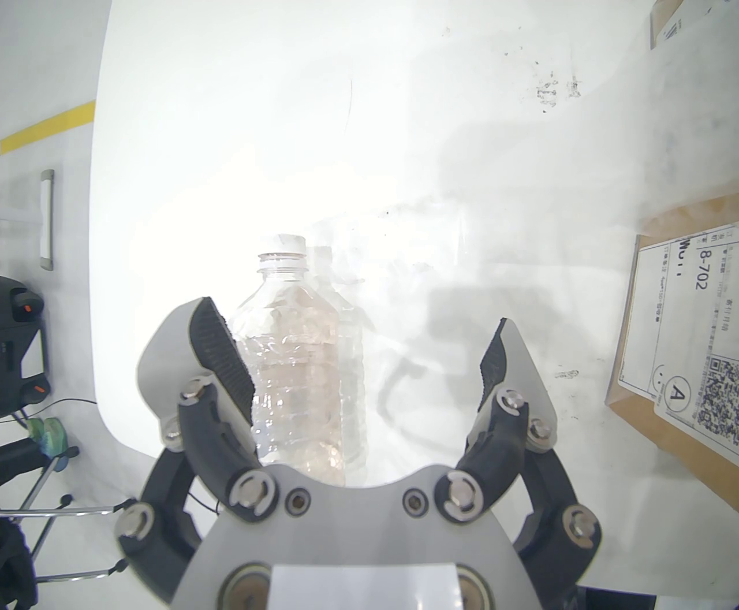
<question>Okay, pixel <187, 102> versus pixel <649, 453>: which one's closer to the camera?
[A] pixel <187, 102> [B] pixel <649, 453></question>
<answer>[B] pixel <649, 453></answer>
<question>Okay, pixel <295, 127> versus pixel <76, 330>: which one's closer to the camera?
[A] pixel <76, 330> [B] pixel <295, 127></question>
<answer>[B] pixel <295, 127></answer>
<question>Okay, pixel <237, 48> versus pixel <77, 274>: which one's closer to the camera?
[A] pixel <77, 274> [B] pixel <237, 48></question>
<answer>[B] pixel <237, 48></answer>
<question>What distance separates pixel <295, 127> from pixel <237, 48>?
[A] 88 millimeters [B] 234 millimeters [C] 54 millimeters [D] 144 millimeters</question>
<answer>[A] 88 millimeters</answer>
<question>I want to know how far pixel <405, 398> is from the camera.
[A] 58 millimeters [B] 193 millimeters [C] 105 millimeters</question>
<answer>[B] 193 millimeters</answer>
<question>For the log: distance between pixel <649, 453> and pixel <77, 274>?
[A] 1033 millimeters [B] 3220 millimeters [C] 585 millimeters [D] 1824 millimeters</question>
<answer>[D] 1824 millimeters</answer>
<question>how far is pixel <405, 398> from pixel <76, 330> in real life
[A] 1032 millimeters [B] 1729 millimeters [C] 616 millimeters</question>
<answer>[B] 1729 millimeters</answer>
